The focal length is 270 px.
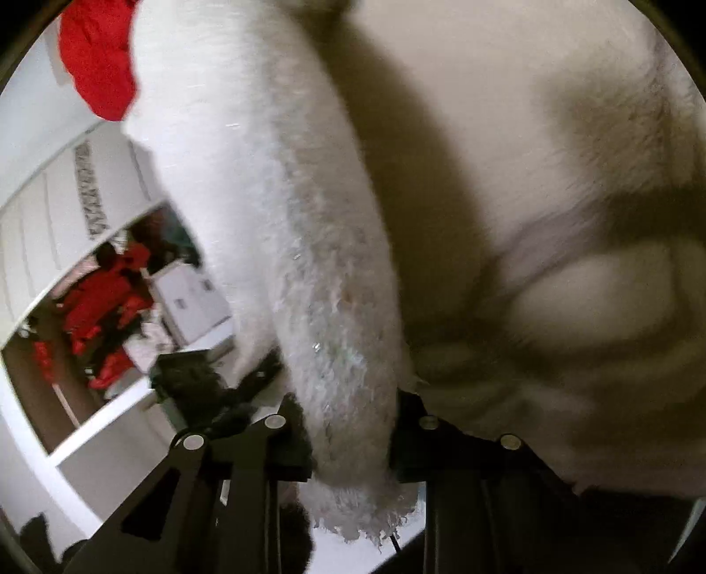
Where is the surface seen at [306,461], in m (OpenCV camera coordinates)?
(-0.014, 0.047, 0.069)

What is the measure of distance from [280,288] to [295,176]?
0.04 meters

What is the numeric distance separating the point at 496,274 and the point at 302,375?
0.298 ft

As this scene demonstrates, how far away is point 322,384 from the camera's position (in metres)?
0.08

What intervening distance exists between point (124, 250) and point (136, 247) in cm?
8.8

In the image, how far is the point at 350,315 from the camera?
0.275 ft

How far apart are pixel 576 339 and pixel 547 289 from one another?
0.03m

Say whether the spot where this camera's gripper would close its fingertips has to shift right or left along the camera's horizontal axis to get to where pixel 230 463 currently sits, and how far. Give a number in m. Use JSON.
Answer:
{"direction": "left", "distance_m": 0.038}

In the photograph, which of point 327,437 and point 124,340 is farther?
point 124,340

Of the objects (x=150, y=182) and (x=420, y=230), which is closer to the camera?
(x=420, y=230)

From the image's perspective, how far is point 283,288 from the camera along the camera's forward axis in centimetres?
8.4

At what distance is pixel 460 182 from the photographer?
98 mm

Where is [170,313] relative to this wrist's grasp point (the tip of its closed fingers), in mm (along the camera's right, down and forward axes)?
(-1154, 42, 1300)

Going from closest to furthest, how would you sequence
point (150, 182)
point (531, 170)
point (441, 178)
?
point (531, 170) → point (441, 178) → point (150, 182)

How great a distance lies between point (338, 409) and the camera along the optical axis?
0.266ft

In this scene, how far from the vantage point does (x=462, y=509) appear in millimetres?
48

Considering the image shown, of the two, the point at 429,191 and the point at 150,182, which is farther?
the point at 150,182

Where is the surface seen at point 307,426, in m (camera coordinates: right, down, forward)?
(-0.015, 0.041, 0.081)

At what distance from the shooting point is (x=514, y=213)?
0.288 feet

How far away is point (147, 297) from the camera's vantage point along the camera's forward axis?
4.441ft

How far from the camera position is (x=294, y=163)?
0.08 meters

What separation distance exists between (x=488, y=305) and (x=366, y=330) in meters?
0.07

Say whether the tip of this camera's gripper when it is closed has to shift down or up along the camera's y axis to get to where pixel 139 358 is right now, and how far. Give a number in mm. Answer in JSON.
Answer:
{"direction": "down", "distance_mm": 337}

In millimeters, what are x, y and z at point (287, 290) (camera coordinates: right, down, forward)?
(-21, -3, 84)

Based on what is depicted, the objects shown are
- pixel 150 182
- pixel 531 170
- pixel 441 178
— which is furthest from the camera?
pixel 150 182

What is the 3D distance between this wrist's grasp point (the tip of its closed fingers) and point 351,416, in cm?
4.8

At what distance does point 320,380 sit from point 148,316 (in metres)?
1.81
